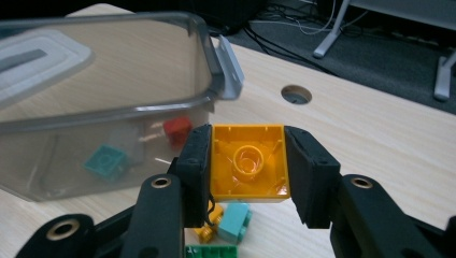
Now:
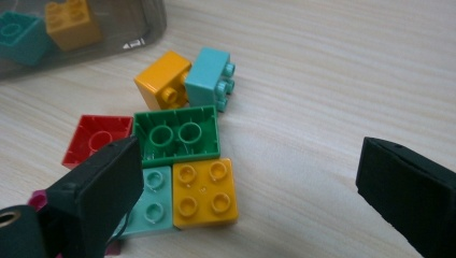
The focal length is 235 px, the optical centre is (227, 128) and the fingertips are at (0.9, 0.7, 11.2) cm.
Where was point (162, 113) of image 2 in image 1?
[201, 247]
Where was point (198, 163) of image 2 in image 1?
out of view
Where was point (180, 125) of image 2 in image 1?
[211, 253]
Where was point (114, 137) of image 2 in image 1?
out of view
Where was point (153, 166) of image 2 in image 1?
out of view
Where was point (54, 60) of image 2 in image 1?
[124, 180]
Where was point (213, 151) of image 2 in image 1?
out of view
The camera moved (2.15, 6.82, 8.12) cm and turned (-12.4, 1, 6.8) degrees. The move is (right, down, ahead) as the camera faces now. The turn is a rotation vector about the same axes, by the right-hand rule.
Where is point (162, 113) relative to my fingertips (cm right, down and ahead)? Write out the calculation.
Match in image 1: (201, 247)
Lens distortion: small
Corrected for the turn = (201, 247) rotated by (12.4, -1, -6.8) degrees = (209, 191)
Parallax in y = 191 − 113 = 78 px
Pixels from centre = 191 − 128 = 63 px
Depth = (focal length × move down − pixels from centre × move ahead) ÷ parallax = (235 × 6.82 − 63 × 8.12) ÷ 78 = (1602.7 − 511.56) ÷ 78 = 1091.14 ÷ 78 = 14.0 cm
Right of the camera = (x − centre x) × depth ÷ focal length = (162 − 227) × 14.0 ÷ 235 = -3.9 cm
Down from the camera = (y − centre y) × depth ÷ focal length = (113 − 128) × 14.0 ÷ 235 = -0.9 cm
Offset = (right, down, depth) − fingertips = (-3.9, -0.9, 14.0) − (0.9, 0.7, 11.2) = (-4.8, -1.6, 2.8) cm
Would closing now pinch that exact spot? no
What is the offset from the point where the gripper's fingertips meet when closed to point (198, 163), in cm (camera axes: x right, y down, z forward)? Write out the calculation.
Match in image 1: out of view, so can't triangulate
Depth ≈ 12.6 cm
Right of the camera = (x − centre x) × depth ÷ focal length = (198 − 227) × 12.6 ÷ 235 = -1.6 cm
Down from the camera = (y − centre y) × depth ÷ focal length = (163 − 128) × 12.6 ÷ 235 = 1.9 cm
Offset = (right, down, depth) − fingertips = (-1.6, 1.9, 12.6) − (0.9, 0.7, 11.2) = (-2.5, 1.2, 1.4) cm
Would closing now pinch that exact spot? maybe
